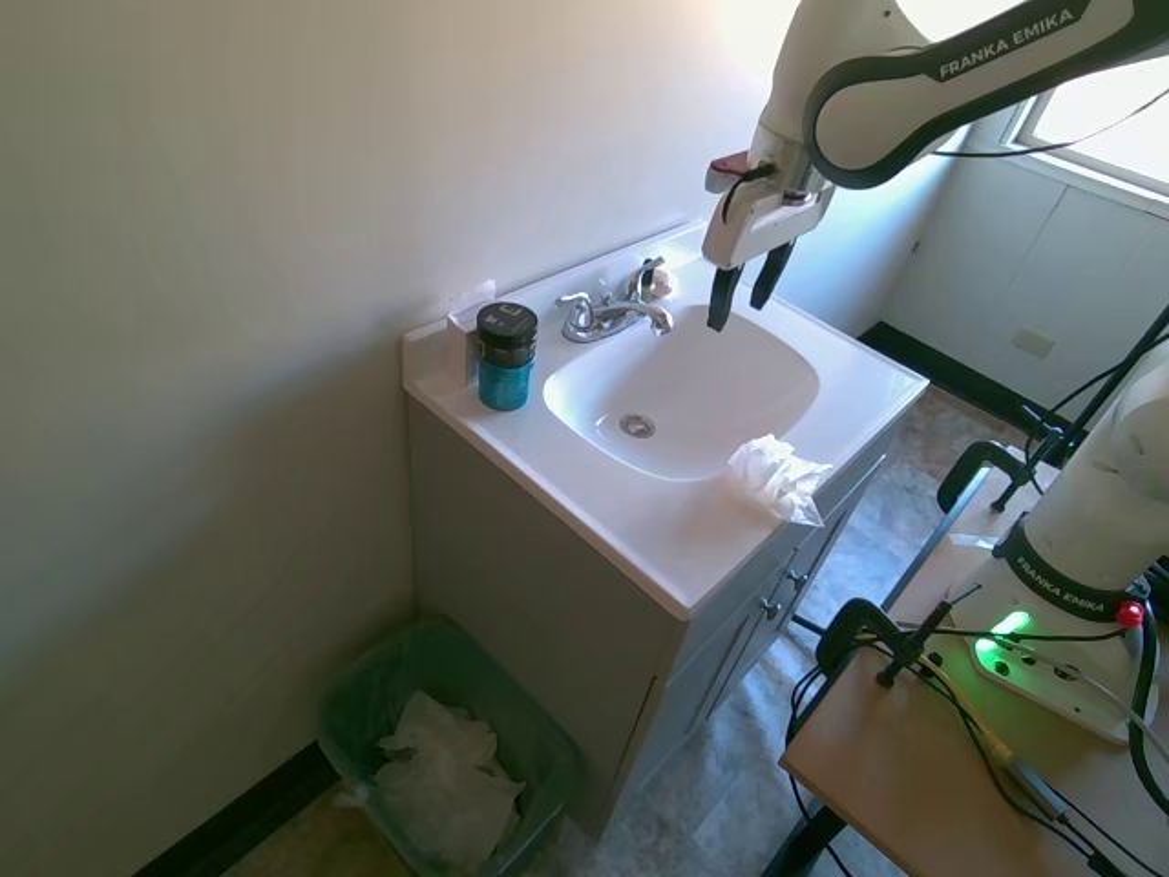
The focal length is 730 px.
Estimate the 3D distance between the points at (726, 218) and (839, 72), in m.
0.164
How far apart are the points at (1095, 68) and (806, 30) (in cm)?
23.7
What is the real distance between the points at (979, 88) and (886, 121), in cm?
6.4
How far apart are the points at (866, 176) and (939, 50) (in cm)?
9.7
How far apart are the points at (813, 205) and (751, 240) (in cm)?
11.9
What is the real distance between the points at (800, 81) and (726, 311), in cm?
24.0
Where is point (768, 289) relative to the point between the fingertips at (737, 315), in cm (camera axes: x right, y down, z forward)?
3.8, -3.1, 0.3
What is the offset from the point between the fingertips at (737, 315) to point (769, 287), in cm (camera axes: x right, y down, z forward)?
3.9, -3.3, 0.0
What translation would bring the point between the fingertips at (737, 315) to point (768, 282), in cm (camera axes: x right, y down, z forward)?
3.7, -3.9, -0.1
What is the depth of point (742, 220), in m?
0.703
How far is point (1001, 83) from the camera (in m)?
0.518
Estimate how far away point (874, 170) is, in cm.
58.2
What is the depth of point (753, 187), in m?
0.711
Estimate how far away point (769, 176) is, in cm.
71.8
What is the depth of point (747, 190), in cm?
70.7
